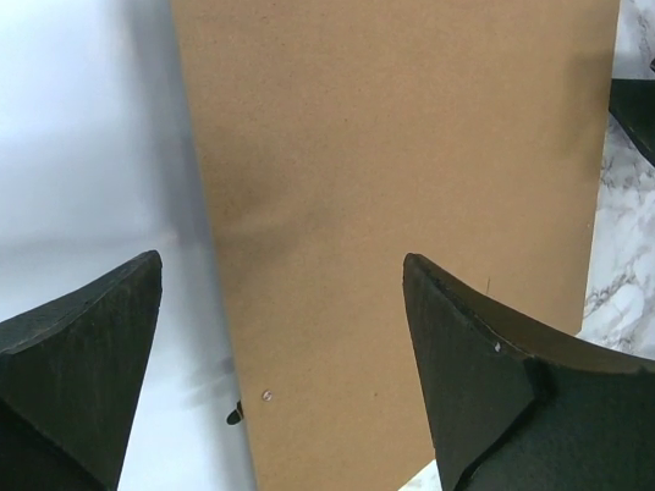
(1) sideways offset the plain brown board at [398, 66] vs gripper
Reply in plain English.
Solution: It comes to 2.0 in right.
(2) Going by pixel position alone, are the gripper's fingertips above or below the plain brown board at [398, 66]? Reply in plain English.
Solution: In the image, the gripper's fingertips are below the plain brown board at [398, 66].
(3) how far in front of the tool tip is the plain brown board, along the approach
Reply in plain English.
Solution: Approx. 4.1 in.
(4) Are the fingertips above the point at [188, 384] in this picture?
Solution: Yes.
